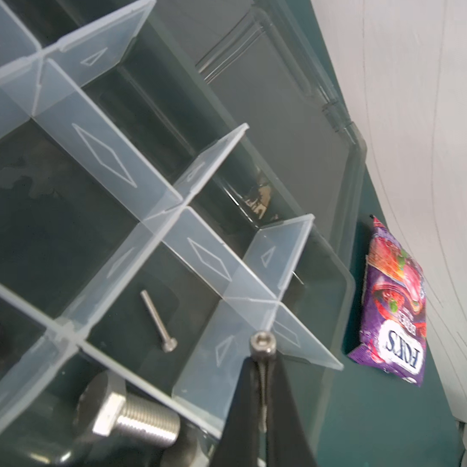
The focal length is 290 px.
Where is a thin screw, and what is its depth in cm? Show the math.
Pixel: (157, 321)
Endpoints: (148, 292), (171, 350)
Size in the image = √((171 − 148)² + (350 − 292)²) = 62 px
Actual size ≈ 3.3 cm
Depth = focal length × actual size / size in the image = 290 × 3.3 / 62 = 15.4 cm
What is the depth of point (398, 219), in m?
0.436
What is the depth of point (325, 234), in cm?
27.9
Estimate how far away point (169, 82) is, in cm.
16.1
